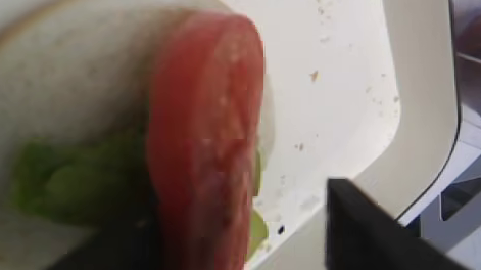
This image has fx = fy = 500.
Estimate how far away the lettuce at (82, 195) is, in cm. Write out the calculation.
Real size ≈ 2.1 cm
Edge pixels: (74, 144), (88, 227)
Size in pixels = √((88 - 74)² + (227 - 144)²) = 84 px
Depth = focal length × real size / size in pixels = 500 × 2.1 / 84 = 12.5 cm
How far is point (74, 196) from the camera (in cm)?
11.8
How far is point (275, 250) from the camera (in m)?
0.218
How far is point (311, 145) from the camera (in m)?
0.206
